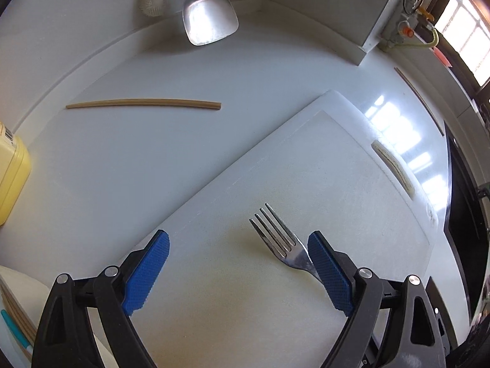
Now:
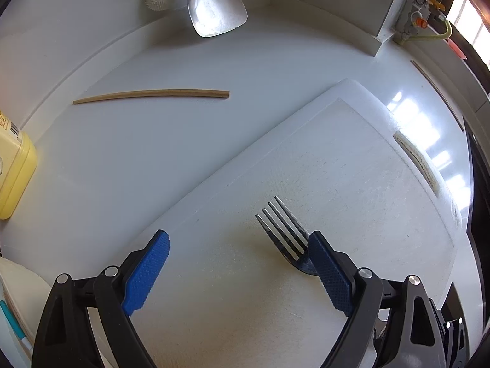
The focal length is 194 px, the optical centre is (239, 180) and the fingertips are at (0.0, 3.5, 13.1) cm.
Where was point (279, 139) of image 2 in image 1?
[268, 150]
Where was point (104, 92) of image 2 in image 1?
[98, 99]
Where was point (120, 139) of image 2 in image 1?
[116, 146]
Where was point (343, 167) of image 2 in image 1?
[325, 174]
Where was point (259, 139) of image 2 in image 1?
[250, 150]
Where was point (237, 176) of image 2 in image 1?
[232, 184]
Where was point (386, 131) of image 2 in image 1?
[365, 140]
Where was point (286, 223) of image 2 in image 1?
[275, 226]
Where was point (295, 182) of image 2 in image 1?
[282, 189]
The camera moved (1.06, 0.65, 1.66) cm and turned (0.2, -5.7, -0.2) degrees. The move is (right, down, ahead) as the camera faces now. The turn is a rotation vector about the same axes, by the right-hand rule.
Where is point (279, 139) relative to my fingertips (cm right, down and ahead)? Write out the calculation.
Same point in image 1: (268, 150)
Lens distortion: small
Without the rotation = (268, 150) rotated by (-0.2, 5.7, 0.2) degrees = (288, 150)
Shift in y = 150 − 139 = 11 px
Pixels from centre = 150 − 180 = -30 px
Depth = (focal length × move down − pixels from centre × move ahead) ÷ shift = (194 × 0.65 − (-30) × 1.66) ÷ 11 = (126.1 − (-49.8)) ÷ 11 = 175.9 ÷ 11 = 16.0 cm
Right of the camera = (x − centre x) × depth ÷ focal length = (279 − 239) × 16.0 ÷ 194 = 3.3 cm
Down from the camera = (y − centre y) × depth ÷ focal length = (139 − 180) × 16.0 ÷ 194 = -3.4 cm
Offset = (right, down, depth) − fingertips = (3.3, -3.4, 16.0) − (0.0, 3.5, 13.1) = (3.3, -6.9, 2.9) cm
Would the fingertips close on that exact spot? no
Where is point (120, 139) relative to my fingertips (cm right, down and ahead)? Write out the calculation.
Same point in image 1: (116, 146)
Lens distortion: large, but it has little effect on this depth
Without the rotation = (116, 146) rotated by (-0.2, 5.7, 0.2) degrees = (142, 148)
Shift in x = 142 − 120 = 22 px
Pixels from centre = 142 − 239 = -97 px
Depth = (focal length × move right − pixels from centre × move ahead) ÷ shift = (194 × 1.06 − (-97) × 1.66) ÷ 22 = (205.64 − (-161.02)) ÷ 22 = 366.66 ÷ 22 = 16.7 cm
Right of the camera ≈ -12.1 cm
Down from the camera ≈ -4.2 cm
Offset = (right, down, depth) − fingertips = (-12.1, -4.2, 16.7) − (0.0, 3.5, 13.1) = (-12.1, -7.7, 3.6) cm
Would the fingertips close on that exact spot? no
